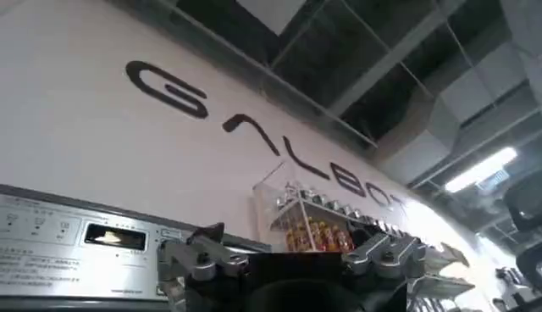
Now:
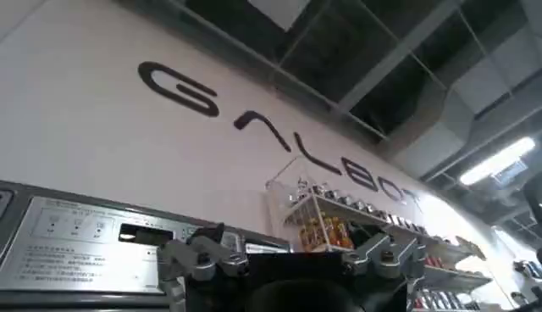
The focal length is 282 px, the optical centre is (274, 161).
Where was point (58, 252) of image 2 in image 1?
[13, 253]
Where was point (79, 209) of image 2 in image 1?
[41, 208]
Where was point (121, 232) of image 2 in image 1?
[88, 233]
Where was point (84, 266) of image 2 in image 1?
[42, 269]
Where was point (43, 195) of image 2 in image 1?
[1, 192]
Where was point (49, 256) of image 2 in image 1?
[3, 258]
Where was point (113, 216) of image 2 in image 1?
[79, 216]
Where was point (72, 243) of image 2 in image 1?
[31, 244]
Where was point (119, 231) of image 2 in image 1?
[86, 232]
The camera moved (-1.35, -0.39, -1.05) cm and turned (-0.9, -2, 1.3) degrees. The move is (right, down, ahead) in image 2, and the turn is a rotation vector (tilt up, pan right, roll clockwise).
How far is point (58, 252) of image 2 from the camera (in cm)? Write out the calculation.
Same point in image 1: (13, 253)
Lens distortion: small
Without the rotation = (13, 253) rotated by (0.9, 2, -1.3) degrees = (34, 251)
Shift in x = 34 − 58 = -24 px
Pixels from centre = 34 − 274 = -240 px
Depth = (focal length × move right − pixels from centre × move ahead) / shift = (282 × (-1.35) − (-240) × (-1.05)) / (-24) = (-380.7 − 252) / (-24) = -632.7 / (-24) = 26.4 cm
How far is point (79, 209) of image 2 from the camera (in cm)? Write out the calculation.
Same point in image 1: (41, 208)
Lens distortion: small
Without the rotation = (41, 208) rotated by (0.9, 2, -1.3) degrees = (59, 207)
Shift in x = 59 − 79 = -20 px
Pixels from centre = 59 − 274 = -215 px
Depth = (focal length × move right − pixels from centre × move ahead) / shift = (282 × (-1.35) − (-215) × (-1.05)) / (-20) = (-380.7 − 225.75) / (-20) = -606.45 / (-20) = 30.3 cm
